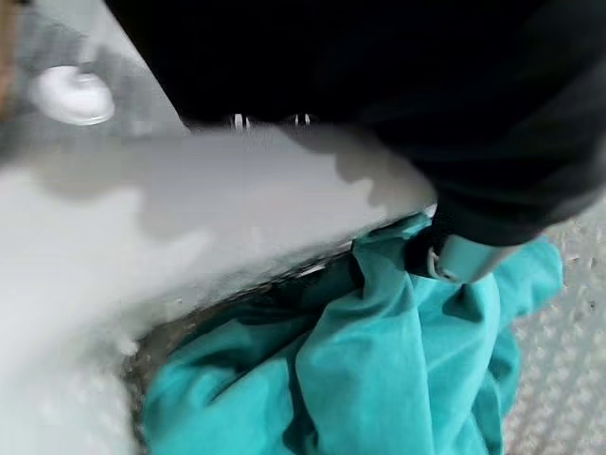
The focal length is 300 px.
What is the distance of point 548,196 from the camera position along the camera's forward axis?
0.06m

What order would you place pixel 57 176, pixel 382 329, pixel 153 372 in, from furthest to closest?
pixel 153 372 → pixel 382 329 → pixel 57 176

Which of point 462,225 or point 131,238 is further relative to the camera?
point 462,225

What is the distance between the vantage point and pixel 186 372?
0.12 metres

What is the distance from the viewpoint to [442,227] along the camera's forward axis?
3.27 inches

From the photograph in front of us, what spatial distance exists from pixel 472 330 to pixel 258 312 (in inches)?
3.51

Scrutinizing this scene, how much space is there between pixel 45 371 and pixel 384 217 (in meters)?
0.08

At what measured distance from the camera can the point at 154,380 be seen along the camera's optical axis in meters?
0.12

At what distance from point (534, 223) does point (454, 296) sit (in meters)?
0.06

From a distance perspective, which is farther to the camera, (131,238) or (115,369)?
(115,369)

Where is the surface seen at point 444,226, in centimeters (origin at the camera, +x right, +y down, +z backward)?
(3.7, -0.5, -8.2)

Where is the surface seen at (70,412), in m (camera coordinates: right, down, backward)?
(-0.066, 0.046, -0.081)

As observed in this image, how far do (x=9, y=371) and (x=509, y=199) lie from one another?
3.95 inches

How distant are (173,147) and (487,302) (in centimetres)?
12.5

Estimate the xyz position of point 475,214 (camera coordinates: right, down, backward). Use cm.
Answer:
(4.0, -0.7, -7.2)

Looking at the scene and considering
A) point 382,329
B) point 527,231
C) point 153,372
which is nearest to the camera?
point 527,231

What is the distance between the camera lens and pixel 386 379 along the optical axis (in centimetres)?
10.2

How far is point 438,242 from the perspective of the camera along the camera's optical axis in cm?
8.8

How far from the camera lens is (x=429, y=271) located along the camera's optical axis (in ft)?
0.32

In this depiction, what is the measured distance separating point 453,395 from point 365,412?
0.04m

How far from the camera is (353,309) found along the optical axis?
10.3 cm

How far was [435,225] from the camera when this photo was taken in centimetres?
8.6
